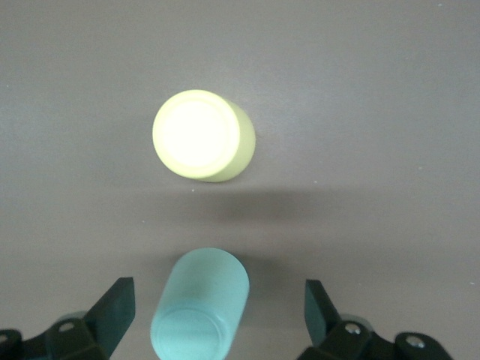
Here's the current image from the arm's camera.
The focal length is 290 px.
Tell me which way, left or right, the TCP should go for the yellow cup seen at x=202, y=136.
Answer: Left
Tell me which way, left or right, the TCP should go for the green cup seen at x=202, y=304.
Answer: Left
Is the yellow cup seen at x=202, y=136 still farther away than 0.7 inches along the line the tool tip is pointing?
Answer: Yes
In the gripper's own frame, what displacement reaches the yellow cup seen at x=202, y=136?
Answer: 13 millimeters left, 85 millimeters up and 29 millimeters forward
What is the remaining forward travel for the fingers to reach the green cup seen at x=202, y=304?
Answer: Approximately 22 millimeters
